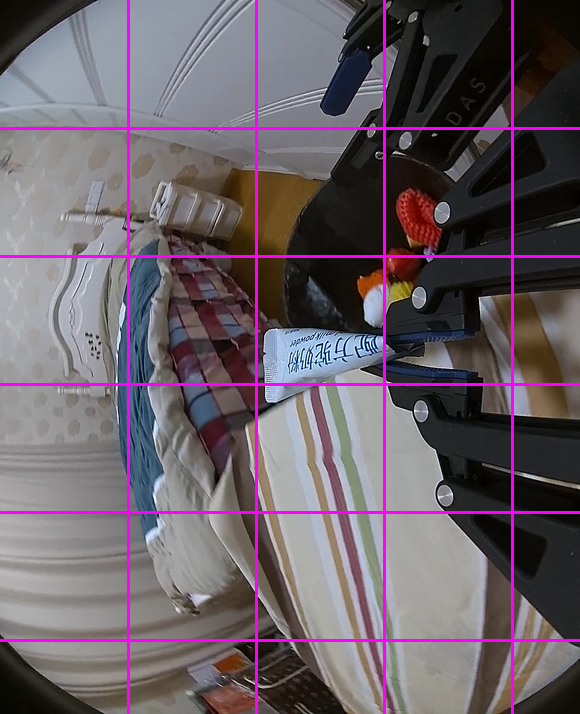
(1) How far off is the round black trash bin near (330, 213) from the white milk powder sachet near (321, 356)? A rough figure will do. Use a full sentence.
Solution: The estimated distance from the round black trash bin near (330, 213) to the white milk powder sachet near (321, 356) is 12 inches.
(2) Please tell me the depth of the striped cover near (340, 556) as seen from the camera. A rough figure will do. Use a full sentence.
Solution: From the viewpoint of this photo, the striped cover near (340, 556) is 8 inches away.
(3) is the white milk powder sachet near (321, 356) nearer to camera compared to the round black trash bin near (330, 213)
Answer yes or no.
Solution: Yes
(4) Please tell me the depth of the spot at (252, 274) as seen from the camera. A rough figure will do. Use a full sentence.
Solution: From the lens, the spot at (252, 274) is about 59 inches away.
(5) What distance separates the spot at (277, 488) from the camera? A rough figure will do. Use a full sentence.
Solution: Seen from the camera, the spot at (277, 488) lies at a depth of 10 inches.
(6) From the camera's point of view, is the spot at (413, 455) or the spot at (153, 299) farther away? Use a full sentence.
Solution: Between the spot at (153, 299) and the spot at (413, 455), the more distant from the lens is the spot at (153, 299).
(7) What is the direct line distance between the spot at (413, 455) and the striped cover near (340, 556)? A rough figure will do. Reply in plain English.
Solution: Straight-line distance, the spot at (413, 455) to the striped cover near (340, 556): 5 inches.
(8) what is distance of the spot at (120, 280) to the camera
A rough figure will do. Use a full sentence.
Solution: The photo places the spot at (120, 280) at a depth of 52 inches.
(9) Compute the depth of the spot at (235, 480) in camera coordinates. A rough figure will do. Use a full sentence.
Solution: The range from the camera to the spot at (235, 480) is 12 inches.
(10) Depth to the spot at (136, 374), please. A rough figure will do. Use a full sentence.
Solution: In camera coordinates, the spot at (136, 374) has a depth of 26 inches.
